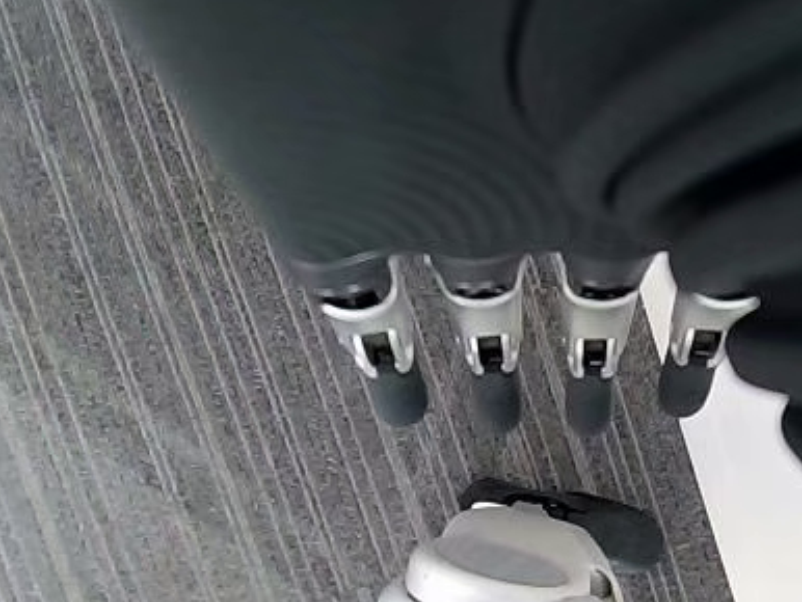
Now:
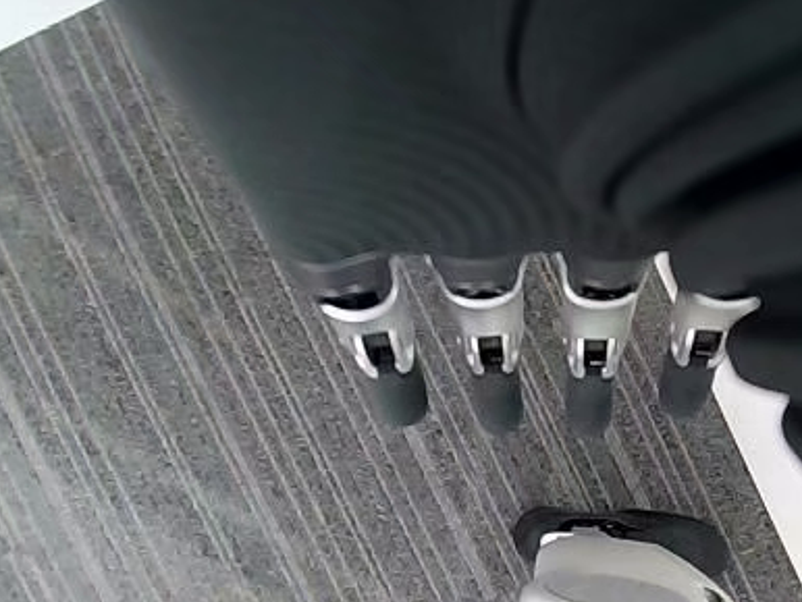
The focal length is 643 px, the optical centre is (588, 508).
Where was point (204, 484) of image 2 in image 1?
[155, 413]
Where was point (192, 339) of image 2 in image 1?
[159, 265]
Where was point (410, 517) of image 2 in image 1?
[360, 473]
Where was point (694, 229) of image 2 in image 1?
on the gripper
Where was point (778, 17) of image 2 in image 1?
on the gripper
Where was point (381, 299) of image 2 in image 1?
on the gripper
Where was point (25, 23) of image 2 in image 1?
out of view
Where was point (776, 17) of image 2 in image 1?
on the gripper
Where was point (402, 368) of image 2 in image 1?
on the gripper
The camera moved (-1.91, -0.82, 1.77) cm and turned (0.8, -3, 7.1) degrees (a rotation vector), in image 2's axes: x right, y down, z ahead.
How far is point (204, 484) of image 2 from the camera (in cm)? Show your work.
Match in image 1: (155, 413)
Lens distortion: small
Corrected for the turn = (155, 413) rotated by (-0.8, 3, -7.1) degrees = (195, 475)
Shift in x = 195 - 204 = -9 px, too small to triangulate
Depth: about 58.9 cm
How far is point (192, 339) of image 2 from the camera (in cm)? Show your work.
Match in image 1: (159, 265)
Lens distortion: small
Corrected for the turn = (159, 265) rotated by (-0.8, 3, -7.1) degrees = (183, 334)
Shift in x = 183 - 192 = -9 px, too small to triangulate
Depth: about 57.7 cm
